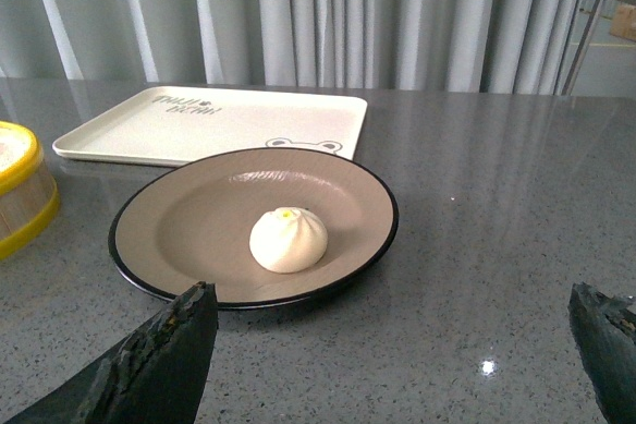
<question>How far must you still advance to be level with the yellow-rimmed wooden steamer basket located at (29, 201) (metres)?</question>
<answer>0.253 metres</answer>
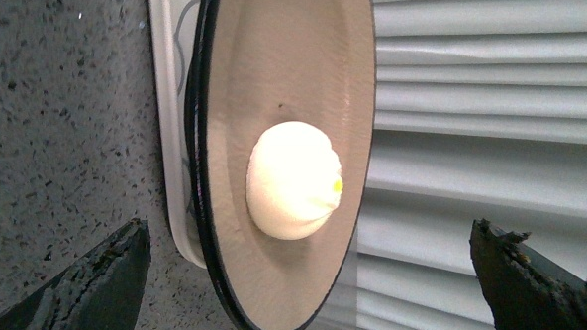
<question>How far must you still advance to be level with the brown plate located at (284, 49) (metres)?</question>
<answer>0.140 metres</answer>
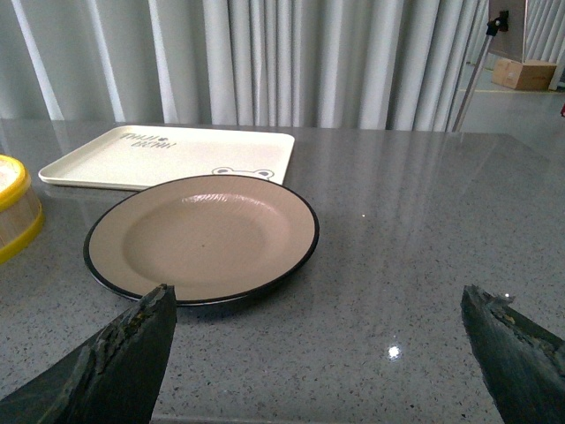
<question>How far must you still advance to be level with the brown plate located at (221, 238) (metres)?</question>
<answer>0.244 metres</answer>
